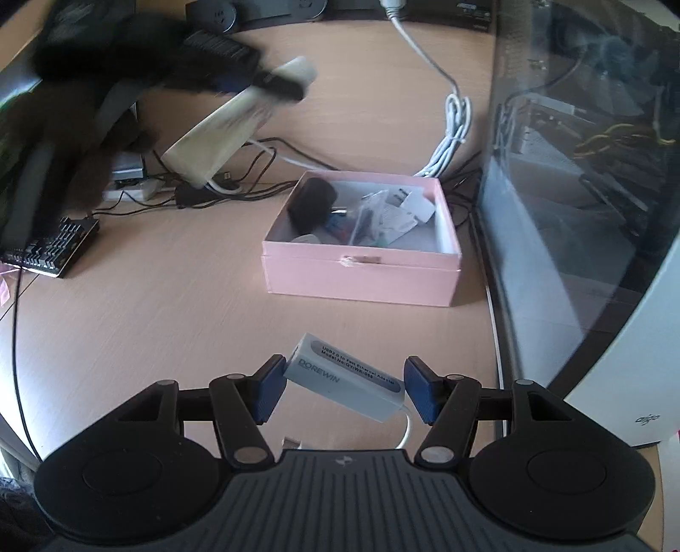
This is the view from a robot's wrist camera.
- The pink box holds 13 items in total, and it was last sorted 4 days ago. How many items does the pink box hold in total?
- 13 items
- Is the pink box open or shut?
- The pink box is open, with its contents showing.
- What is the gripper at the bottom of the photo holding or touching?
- It has a small white device with a cable between its fingertips.
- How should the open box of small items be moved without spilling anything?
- Keep it level and move slowly
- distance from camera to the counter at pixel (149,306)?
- 334 mm
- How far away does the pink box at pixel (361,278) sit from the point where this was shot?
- 317 mm
